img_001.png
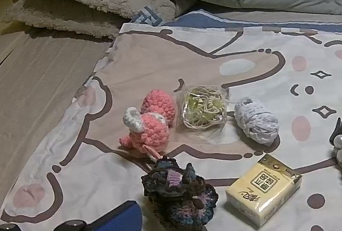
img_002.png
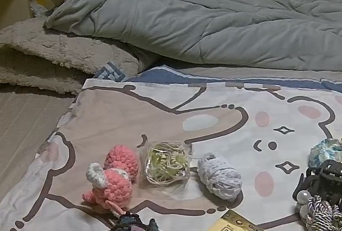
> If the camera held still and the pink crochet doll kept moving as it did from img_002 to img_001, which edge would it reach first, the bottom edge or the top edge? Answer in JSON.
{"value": "the top edge"}
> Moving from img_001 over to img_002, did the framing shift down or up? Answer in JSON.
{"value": "up"}
